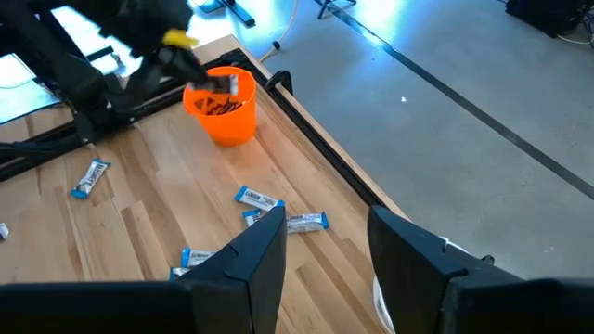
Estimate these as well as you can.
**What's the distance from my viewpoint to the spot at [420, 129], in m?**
About 1.790 metres

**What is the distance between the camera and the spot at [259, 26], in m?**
About 2.471 metres

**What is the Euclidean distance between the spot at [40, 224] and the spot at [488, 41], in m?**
About 2.736 metres

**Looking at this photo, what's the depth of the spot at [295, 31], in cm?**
About 241.4 centimetres

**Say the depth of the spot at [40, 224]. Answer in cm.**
About 58.2 centimetres

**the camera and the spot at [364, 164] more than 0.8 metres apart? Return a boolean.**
True

